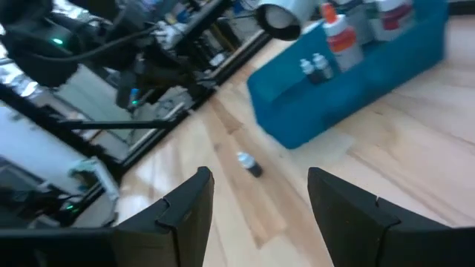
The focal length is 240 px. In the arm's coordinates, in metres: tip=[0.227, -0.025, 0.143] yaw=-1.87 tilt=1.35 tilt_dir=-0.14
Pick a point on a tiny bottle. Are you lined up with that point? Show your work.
Tiny bottle: pixel (246, 159)
Where the gripper would land if lowered vertically: below the picture
Gap right in the picture: about -0.088 m
Gap up in the picture: about 0.184 m
Picture right, in the arm's axes = (cos(yaw), sin(yaw)) = (cos(-1.87), sin(-1.87)) = (-0.295, -0.956)
Picture up, in the arm's axes = (-sin(yaw), cos(yaw)) = (0.956, -0.295)
Move = gap right * picture right + gap up * picture up = -0.088 * (-0.295, -0.956) + 0.184 * (0.956, -0.295) = (0.202, 0.030) m
New position = tip + move = (0.227, -0.025) + (0.202, 0.030) = (0.429, 0.005) m
Distance to move = sqrt(0.202^2 + 0.030^2) = 0.204 m
Lined up (within 0.02 m)? 0.204 >= 0.02, so no
